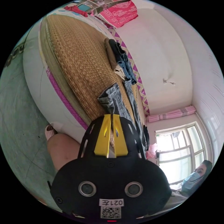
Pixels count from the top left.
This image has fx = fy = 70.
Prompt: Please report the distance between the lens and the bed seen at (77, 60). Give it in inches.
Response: 8.6 inches

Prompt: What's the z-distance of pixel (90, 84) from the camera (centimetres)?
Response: 28.8 centimetres

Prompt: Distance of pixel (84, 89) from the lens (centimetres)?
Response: 24.7 centimetres

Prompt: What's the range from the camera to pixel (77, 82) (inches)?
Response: 8.4 inches

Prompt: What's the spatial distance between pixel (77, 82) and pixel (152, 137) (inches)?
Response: 146.8 inches

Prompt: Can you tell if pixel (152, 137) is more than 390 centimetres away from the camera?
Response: no

